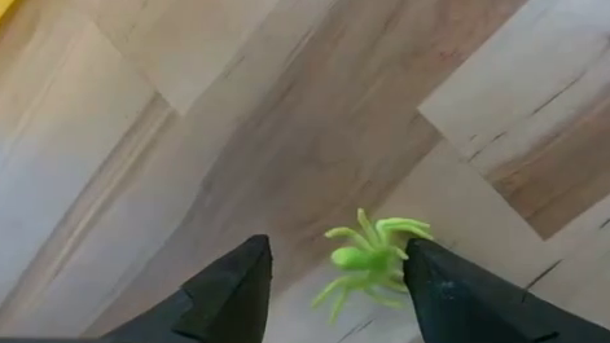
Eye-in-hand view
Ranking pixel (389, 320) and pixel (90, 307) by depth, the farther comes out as pixel (90, 307).
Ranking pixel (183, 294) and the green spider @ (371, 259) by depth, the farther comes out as the green spider @ (371, 259).
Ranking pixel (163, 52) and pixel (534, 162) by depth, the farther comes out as pixel (163, 52).
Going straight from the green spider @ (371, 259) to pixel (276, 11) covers 0.063m.
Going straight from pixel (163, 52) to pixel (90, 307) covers 0.085m.
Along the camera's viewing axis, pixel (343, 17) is 0.095m out.
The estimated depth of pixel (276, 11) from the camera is 0.099m.
